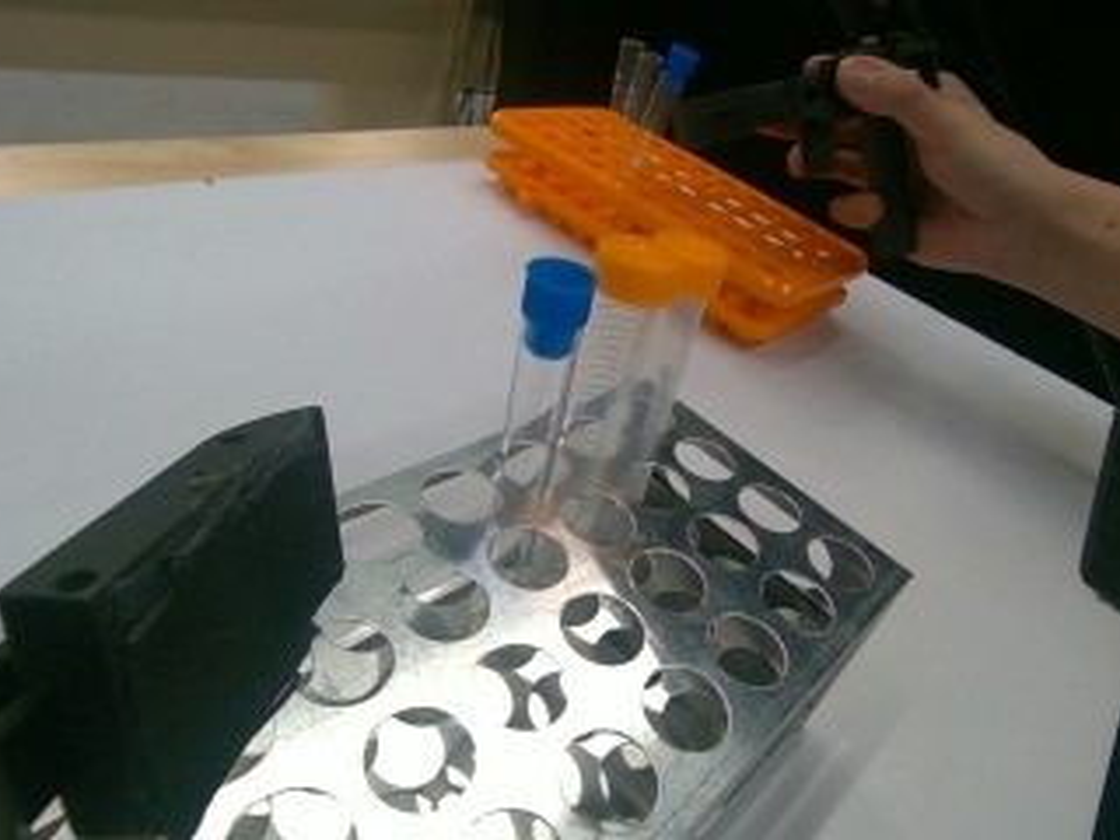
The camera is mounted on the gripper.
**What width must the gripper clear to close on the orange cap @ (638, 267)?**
0.019 m

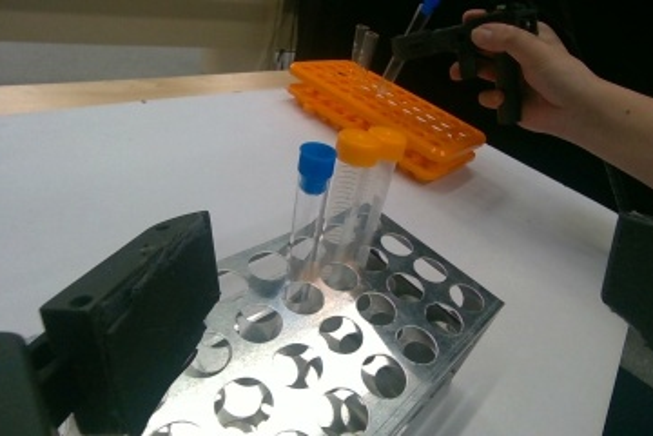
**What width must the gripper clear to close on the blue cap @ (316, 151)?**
0.015 m

